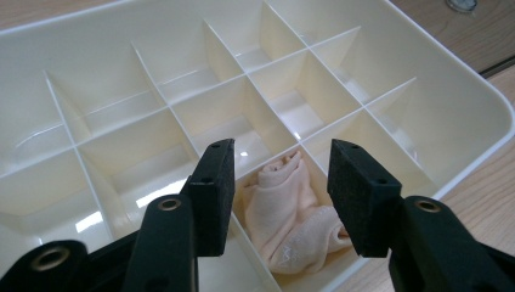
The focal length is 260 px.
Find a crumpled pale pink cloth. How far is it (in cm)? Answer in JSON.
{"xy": [286, 213], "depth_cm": 14.6}
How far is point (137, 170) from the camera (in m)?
0.200
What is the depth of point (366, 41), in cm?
22.5
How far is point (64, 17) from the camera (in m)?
0.164
